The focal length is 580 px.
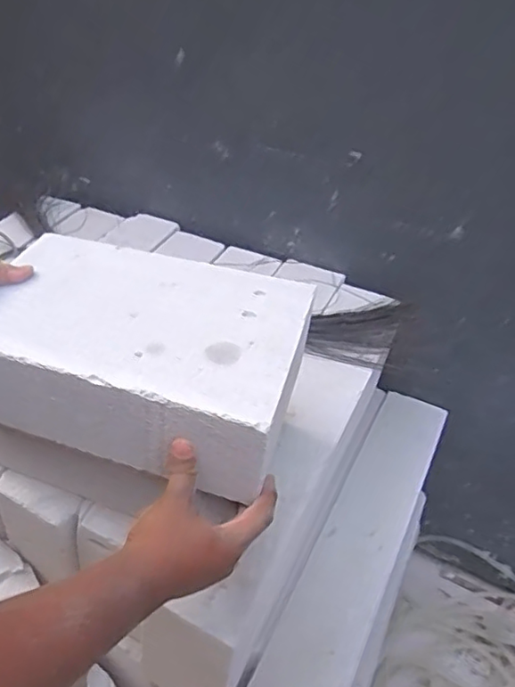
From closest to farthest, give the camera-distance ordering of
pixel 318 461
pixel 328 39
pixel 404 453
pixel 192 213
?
1. pixel 318 461
2. pixel 328 39
3. pixel 404 453
4. pixel 192 213

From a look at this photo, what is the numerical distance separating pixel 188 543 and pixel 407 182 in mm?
625

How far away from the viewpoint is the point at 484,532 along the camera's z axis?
1.176 meters

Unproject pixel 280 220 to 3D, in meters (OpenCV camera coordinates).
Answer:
(0.024, -0.203, 0.983)

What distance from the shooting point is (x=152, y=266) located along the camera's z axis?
1.879ft

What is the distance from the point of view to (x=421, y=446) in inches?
38.90

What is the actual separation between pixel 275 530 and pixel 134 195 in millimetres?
735

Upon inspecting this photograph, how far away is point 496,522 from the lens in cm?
114.9

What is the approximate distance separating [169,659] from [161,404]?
290mm

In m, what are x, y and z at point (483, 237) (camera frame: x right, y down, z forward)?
(0.287, -0.143, 0.867)

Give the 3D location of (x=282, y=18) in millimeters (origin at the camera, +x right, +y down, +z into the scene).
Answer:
(19, -404, 752)

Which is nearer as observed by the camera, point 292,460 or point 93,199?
point 292,460

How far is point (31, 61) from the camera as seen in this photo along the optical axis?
1044 mm

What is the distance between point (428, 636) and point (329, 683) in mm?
558

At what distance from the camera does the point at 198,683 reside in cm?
55.2

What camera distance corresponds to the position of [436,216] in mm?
876

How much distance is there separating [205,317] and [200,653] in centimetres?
30.4

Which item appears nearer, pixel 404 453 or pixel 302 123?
pixel 302 123

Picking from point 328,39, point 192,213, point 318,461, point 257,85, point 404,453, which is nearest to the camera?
point 318,461

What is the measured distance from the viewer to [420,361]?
99.3 cm

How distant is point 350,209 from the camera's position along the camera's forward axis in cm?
92.8

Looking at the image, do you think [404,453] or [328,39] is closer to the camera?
[328,39]

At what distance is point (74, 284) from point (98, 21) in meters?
0.638
